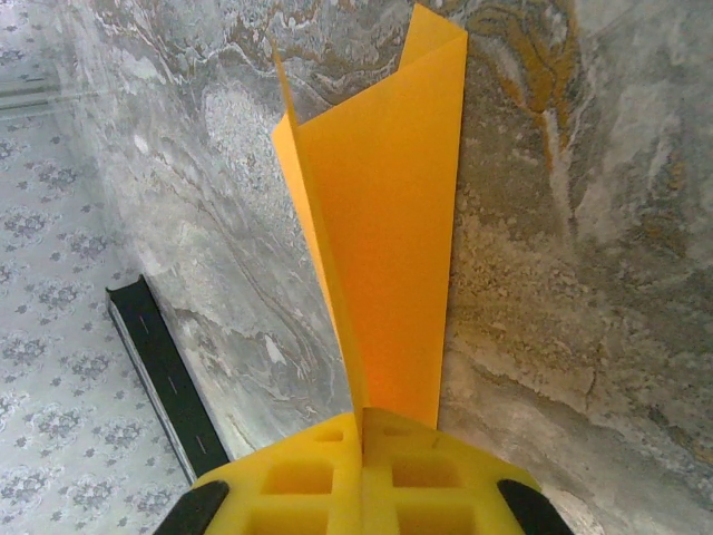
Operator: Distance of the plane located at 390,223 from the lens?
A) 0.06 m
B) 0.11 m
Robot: B
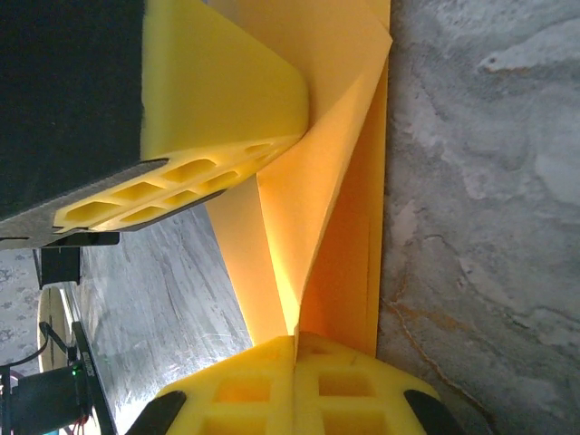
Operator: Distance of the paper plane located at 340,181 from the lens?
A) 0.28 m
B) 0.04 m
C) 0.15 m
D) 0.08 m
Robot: D
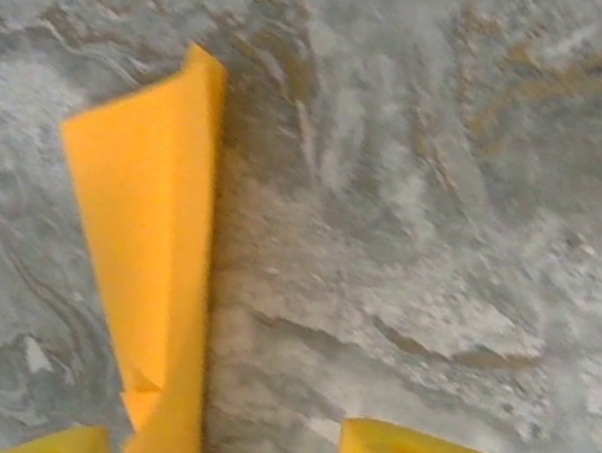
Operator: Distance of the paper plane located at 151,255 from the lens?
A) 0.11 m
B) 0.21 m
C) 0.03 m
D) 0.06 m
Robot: B
